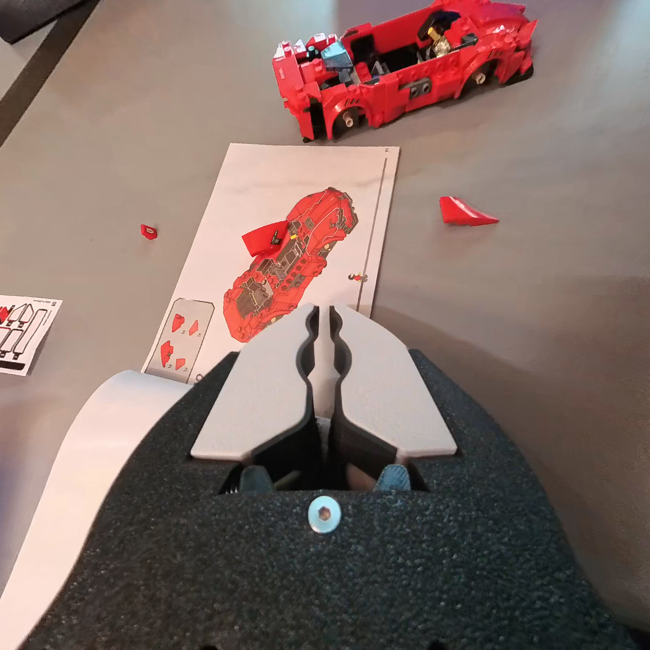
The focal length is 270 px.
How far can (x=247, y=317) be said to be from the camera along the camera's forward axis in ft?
0.54

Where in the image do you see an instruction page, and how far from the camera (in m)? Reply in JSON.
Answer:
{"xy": [309, 225], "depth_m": 0.177}

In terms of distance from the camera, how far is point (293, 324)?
110mm

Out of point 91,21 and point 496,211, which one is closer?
point 496,211

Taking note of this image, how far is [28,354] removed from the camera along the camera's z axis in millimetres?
178

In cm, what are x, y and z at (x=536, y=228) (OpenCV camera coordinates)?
(11.7, -5.4, 15.2)

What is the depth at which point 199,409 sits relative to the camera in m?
0.07

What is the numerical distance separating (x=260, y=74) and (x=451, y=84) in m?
0.16

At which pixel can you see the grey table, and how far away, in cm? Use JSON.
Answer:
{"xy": [527, 176], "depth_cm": 16.2}

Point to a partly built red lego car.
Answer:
(404, 66)

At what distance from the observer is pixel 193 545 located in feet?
0.15

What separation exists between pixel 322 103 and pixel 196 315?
154 mm

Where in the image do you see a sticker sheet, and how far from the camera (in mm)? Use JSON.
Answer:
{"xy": [24, 334], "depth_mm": 184}

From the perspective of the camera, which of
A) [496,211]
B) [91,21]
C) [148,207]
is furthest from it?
[91,21]

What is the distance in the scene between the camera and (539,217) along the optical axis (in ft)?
0.50

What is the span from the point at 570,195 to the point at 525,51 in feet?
0.36

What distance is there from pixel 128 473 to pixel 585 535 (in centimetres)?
16.4

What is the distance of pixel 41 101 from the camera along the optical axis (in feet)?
0.90

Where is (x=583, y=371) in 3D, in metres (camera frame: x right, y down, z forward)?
(0.120, 0.022, 0.127)

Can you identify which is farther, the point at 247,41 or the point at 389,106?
the point at 247,41

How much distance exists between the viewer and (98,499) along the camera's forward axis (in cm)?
12.9
